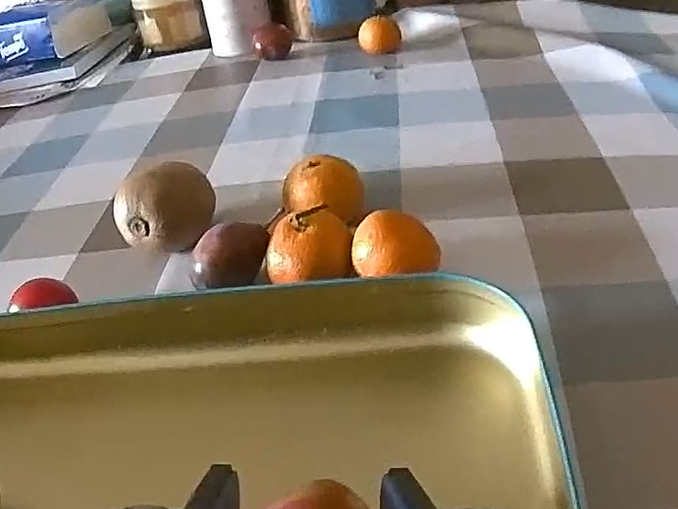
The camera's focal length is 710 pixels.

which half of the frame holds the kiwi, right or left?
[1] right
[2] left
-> [2] left
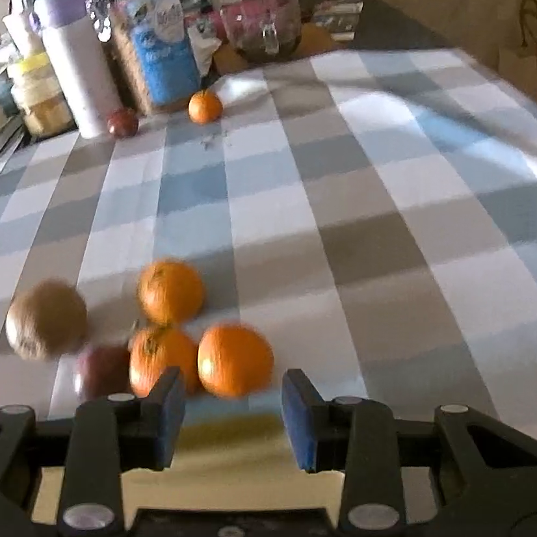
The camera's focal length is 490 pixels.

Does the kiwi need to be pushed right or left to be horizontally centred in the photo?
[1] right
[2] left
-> [1] right
